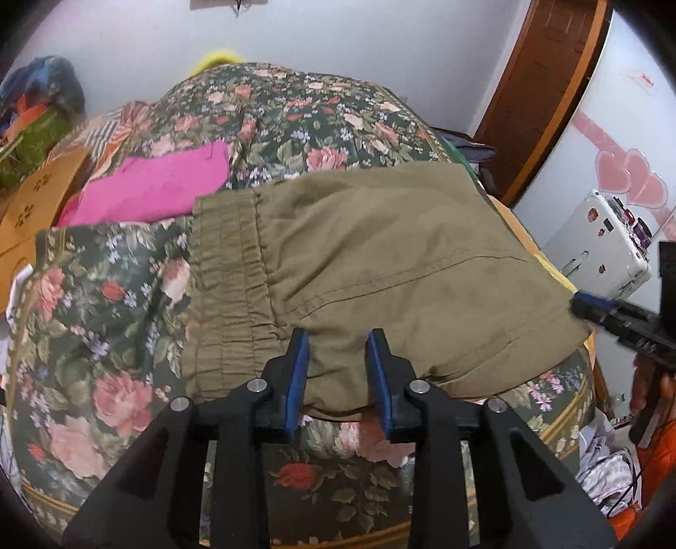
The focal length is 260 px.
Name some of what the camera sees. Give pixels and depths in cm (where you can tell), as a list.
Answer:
- floral bedspread (106, 329)
- pink garment (156, 185): 26.6 cm
- white appliance (599, 248)

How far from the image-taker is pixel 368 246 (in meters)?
0.154

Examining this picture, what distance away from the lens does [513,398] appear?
117 millimetres

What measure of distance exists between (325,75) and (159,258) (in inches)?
26.61

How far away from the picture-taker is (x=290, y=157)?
1.090ft

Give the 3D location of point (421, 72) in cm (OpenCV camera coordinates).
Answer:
(59.6, -145.1, 139.6)

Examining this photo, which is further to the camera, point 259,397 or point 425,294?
point 425,294

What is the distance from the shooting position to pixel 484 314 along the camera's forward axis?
13.7 cm

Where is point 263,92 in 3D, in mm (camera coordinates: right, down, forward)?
(-175, -414, 475)

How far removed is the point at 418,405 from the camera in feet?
0.226

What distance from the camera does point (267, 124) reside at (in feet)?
1.194

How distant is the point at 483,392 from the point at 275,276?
0.440ft

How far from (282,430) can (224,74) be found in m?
0.780

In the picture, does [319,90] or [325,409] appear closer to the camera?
[325,409]

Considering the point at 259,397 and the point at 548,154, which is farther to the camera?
the point at 548,154

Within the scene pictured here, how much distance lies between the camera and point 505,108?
1520 mm

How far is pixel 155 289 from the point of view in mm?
196

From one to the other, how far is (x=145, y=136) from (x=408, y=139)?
56.7 cm
